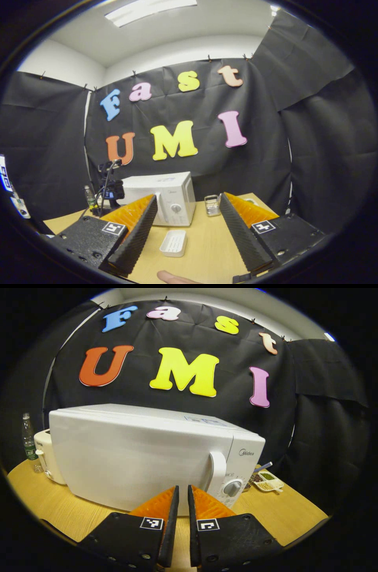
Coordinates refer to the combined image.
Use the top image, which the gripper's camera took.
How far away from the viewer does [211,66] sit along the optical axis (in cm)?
106.1

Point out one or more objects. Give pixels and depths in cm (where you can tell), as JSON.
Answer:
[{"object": "worktop", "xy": [206, 246]}, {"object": "white ribbed tray", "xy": [174, 242], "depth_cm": 31.8}]

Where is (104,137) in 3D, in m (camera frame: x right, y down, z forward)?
(-0.828, -0.056, 1.079)

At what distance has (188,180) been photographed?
0.65 metres

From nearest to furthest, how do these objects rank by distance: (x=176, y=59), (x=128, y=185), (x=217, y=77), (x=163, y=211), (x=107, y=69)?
(x=163, y=211) → (x=128, y=185) → (x=217, y=77) → (x=176, y=59) → (x=107, y=69)

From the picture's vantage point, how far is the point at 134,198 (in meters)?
0.50

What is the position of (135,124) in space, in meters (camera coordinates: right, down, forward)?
(-0.466, -0.181, 1.062)

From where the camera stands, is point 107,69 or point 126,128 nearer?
point 126,128

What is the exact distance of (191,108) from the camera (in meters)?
1.02

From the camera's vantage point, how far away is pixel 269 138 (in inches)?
34.08

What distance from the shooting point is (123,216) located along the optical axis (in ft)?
0.28

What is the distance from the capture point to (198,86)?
1.04m

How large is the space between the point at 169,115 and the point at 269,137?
830mm

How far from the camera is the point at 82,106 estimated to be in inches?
40.30

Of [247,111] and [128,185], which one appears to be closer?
[128,185]

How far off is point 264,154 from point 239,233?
3.116 feet

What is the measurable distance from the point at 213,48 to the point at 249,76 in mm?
693

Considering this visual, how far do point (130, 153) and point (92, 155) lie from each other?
50.3 cm
